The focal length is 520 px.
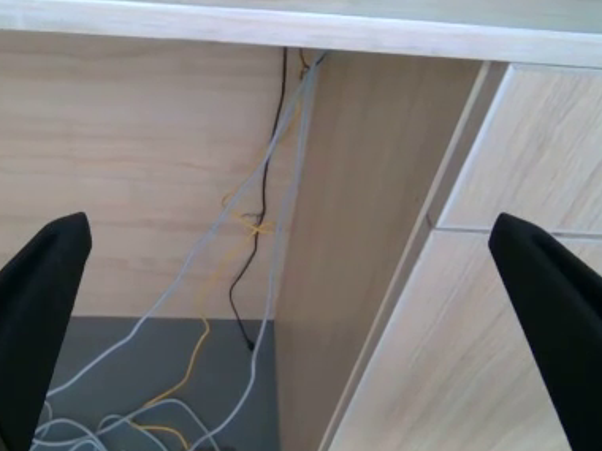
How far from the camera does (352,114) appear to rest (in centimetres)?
60.4

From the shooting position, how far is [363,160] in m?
0.55

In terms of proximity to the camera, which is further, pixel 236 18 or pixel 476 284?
pixel 476 284

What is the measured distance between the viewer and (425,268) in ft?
1.32

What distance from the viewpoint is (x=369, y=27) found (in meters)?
0.26

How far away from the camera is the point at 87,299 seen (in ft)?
3.88

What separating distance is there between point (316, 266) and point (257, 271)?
38.4cm

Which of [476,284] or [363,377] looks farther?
[363,377]

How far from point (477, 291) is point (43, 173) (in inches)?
31.11

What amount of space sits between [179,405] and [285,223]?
1.464ft

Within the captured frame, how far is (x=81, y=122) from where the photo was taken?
0.87 metres

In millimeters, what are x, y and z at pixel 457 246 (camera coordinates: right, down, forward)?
(109, 15, 387)

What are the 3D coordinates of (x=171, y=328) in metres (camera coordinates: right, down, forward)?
(-0.297, 0.240, 1.217)

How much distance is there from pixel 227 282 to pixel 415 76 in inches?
32.31

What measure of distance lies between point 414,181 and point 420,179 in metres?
0.02

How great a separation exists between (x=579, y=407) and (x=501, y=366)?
0.46 meters

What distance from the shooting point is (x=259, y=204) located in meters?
1.01

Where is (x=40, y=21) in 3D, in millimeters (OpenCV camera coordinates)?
(-119, -94, 242)

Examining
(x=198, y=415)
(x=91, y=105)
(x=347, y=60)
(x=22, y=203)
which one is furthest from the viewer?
(x=198, y=415)

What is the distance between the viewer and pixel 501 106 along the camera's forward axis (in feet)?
1.00

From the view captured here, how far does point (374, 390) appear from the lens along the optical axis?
1.779ft

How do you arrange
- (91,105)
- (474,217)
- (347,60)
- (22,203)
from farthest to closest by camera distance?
(22,203), (91,105), (347,60), (474,217)

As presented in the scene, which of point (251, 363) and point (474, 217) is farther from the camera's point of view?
point (251, 363)
